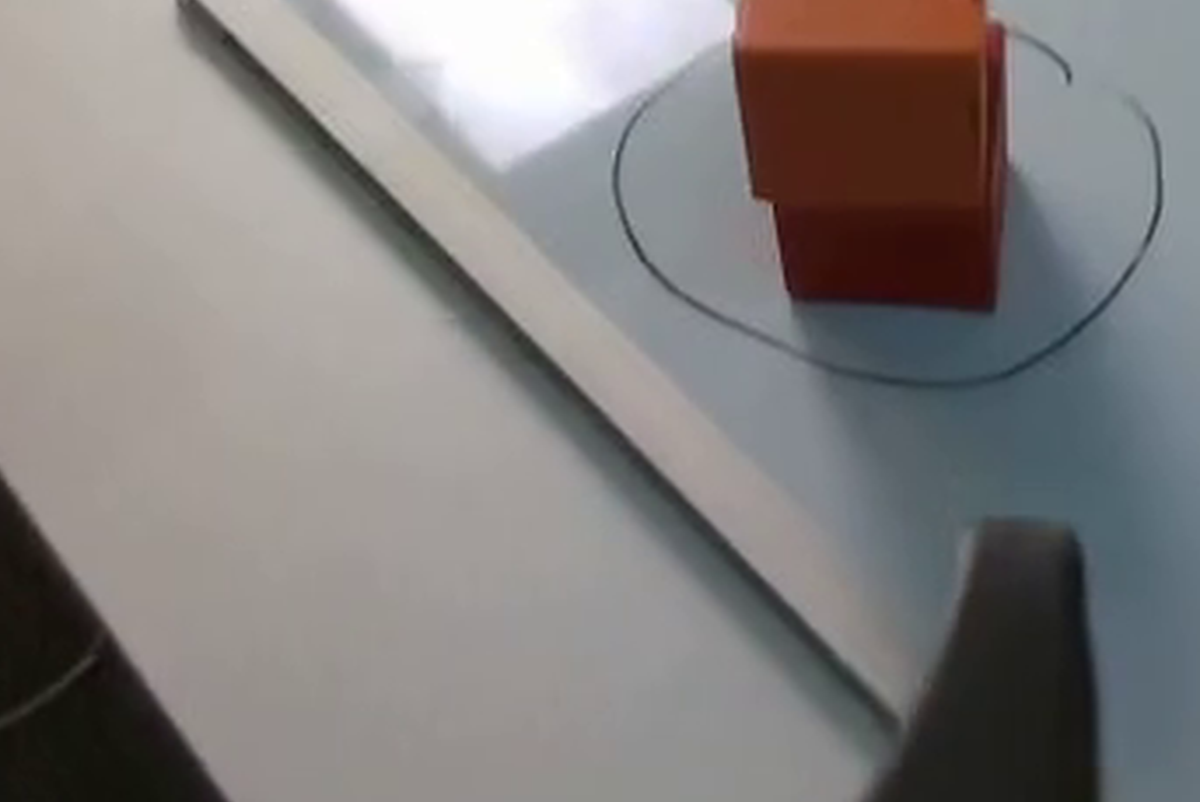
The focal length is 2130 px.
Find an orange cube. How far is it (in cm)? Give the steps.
Location: (858, 40)
Edges: (736, 49), (984, 49)
Size in the image = 984 - 736 = 248 px
Actual size ≈ 4.9 cm
Depth = focal length * actual size / size in the image = 2130 * 4.9 / 248 = 42.1 cm
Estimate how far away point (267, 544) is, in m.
0.467
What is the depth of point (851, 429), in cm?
47.9
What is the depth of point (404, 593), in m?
0.458
